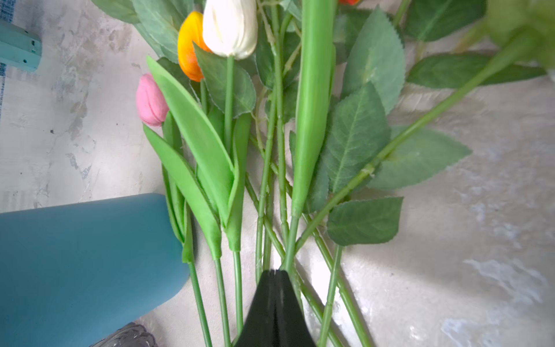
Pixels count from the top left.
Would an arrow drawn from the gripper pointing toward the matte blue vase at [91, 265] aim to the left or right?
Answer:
left
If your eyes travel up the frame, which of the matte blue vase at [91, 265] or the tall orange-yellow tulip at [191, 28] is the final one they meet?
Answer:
the tall orange-yellow tulip
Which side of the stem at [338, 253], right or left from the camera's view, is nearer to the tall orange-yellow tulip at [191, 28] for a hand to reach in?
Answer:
left
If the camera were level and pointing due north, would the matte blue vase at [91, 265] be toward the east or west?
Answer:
west
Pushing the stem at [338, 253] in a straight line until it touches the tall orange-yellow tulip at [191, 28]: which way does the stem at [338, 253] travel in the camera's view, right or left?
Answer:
left
